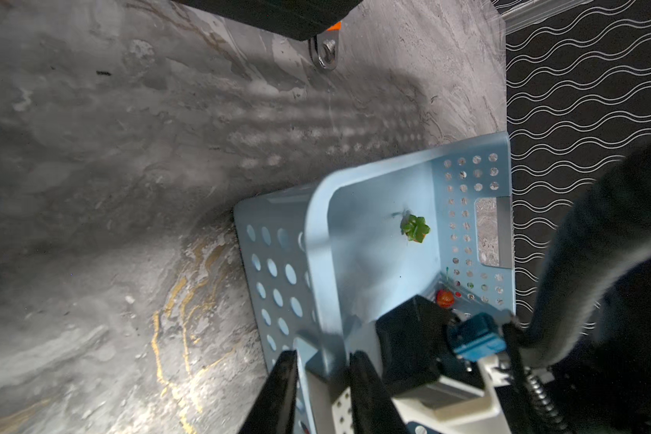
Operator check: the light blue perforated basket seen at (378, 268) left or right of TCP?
right
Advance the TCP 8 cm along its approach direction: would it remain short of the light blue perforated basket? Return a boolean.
true
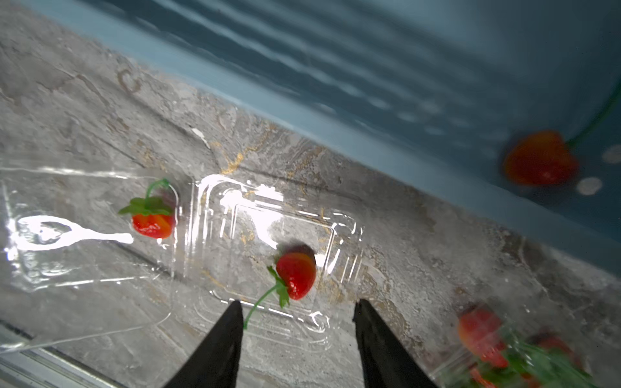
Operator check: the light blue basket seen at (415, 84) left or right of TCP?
right
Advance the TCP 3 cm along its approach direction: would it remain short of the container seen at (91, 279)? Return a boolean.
true
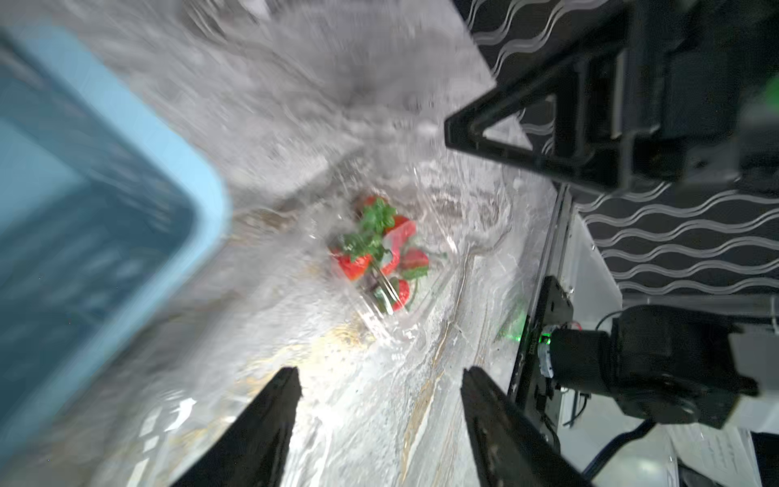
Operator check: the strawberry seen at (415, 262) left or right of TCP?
right
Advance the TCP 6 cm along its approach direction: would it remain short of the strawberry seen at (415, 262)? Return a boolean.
true
